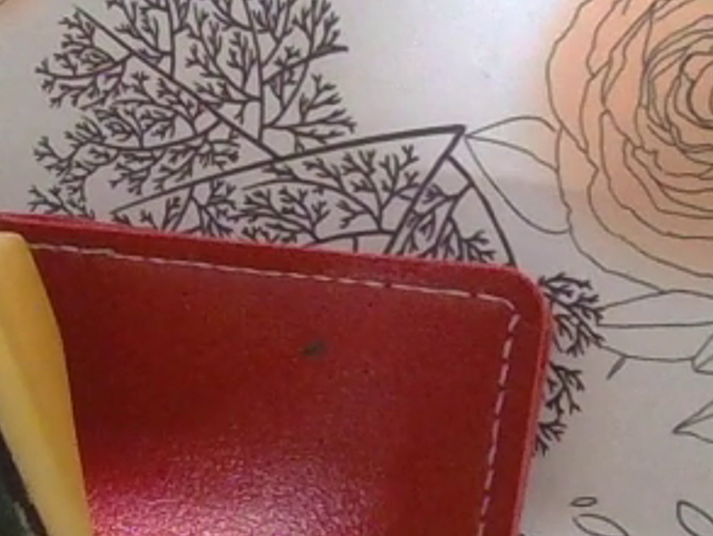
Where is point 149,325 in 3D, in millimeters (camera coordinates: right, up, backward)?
(-25, -7, -113)

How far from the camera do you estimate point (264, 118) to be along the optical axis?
0.125m

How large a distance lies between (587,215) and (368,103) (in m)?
0.029

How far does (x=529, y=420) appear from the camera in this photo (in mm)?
105

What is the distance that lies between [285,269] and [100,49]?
4.7 centimetres

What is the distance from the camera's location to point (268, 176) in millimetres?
126

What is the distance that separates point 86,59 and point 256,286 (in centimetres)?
4.7

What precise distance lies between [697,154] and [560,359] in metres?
0.026

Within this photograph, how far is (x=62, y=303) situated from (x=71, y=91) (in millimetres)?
35

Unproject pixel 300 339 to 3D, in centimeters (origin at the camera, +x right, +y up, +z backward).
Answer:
(-0.7, -0.8, -10.9)

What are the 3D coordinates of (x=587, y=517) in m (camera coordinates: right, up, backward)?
(0.027, -0.030, -0.115)

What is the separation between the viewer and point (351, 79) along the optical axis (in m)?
0.121

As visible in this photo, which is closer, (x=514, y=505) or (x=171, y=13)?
(x=514, y=505)

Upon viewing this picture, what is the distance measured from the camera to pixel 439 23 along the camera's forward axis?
117 mm

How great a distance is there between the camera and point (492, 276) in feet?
0.349

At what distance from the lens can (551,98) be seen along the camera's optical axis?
4.48 inches

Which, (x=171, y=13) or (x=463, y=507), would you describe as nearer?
(x=463, y=507)

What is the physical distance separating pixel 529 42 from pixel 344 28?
0.073ft

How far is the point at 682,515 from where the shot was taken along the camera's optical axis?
0.366 feet

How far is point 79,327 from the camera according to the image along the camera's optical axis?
116mm
